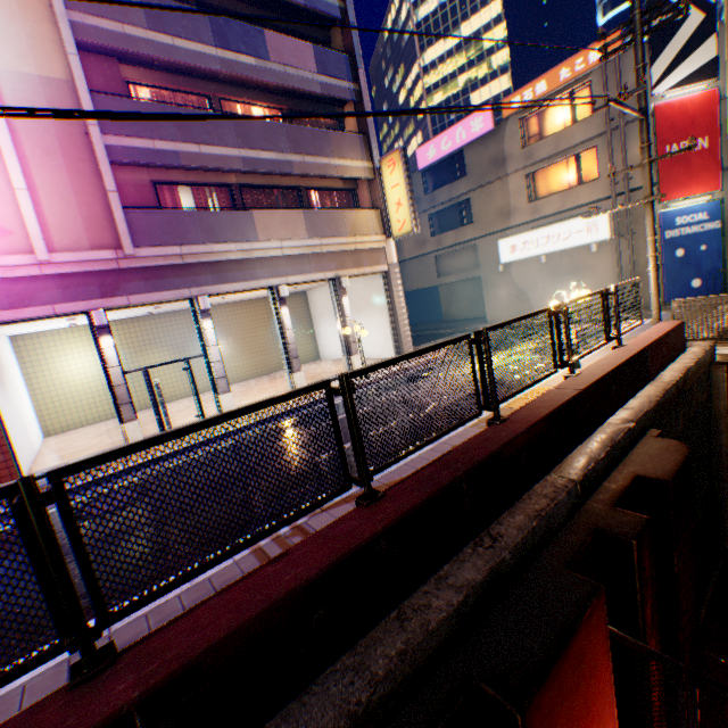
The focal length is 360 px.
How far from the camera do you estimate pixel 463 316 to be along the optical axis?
3206 centimetres

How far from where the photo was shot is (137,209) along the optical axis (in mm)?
11898

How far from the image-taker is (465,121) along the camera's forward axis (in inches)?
891

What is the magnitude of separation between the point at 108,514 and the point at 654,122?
978 inches

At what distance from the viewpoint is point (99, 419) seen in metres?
16.5

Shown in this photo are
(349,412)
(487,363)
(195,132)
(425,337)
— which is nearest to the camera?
(349,412)

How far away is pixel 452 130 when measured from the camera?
23.5m

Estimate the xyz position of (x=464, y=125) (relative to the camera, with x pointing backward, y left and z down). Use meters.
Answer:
(-22.77, -6.30, -14.90)

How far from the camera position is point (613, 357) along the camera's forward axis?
6.98 m

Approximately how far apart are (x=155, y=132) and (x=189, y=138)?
972mm

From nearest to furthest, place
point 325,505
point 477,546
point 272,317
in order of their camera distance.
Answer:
point 477,546 < point 325,505 < point 272,317

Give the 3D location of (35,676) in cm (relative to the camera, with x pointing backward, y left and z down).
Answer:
(-357, 322, 306)

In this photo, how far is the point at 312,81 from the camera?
1429cm

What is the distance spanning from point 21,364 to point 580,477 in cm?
1959

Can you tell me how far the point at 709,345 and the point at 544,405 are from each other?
7.44m

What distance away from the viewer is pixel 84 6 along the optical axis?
9.99 metres

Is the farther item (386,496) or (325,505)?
(325,505)

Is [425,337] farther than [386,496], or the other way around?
[425,337]

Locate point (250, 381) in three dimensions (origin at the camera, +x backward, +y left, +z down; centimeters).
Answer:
(-2003, 623, 97)

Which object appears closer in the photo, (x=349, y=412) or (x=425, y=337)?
(x=349, y=412)

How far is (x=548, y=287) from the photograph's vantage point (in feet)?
70.5

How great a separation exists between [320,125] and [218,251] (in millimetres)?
8669

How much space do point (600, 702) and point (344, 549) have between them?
3.03 meters
